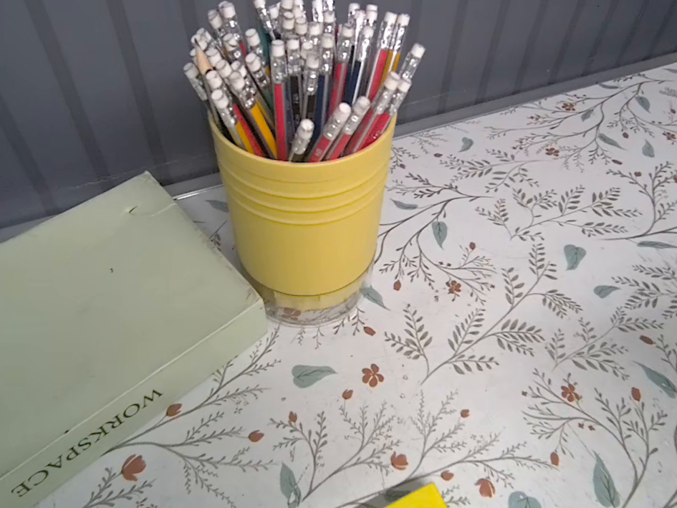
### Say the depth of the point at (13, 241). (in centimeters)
~36.7 centimeters

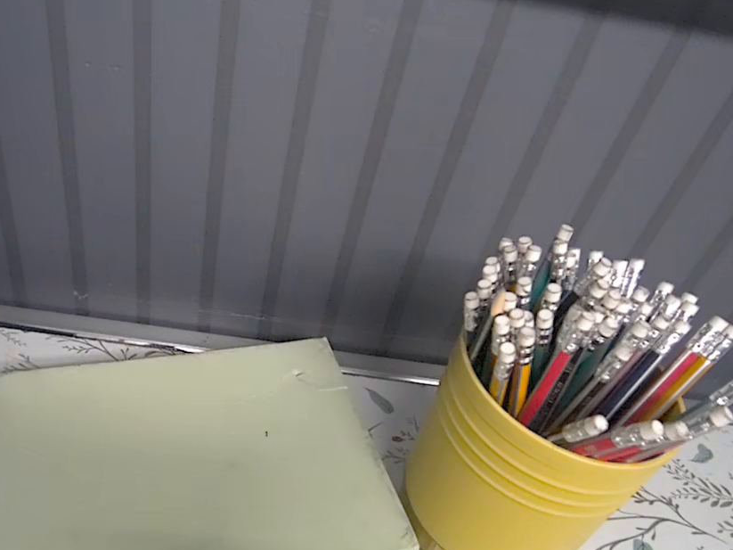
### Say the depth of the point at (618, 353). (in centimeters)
~29.3 centimeters

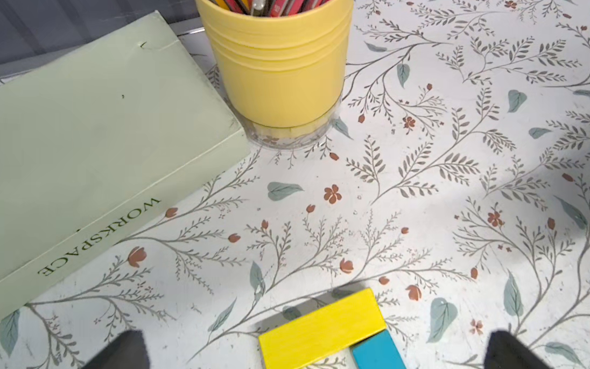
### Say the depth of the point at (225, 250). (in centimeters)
~31.4 centimeters

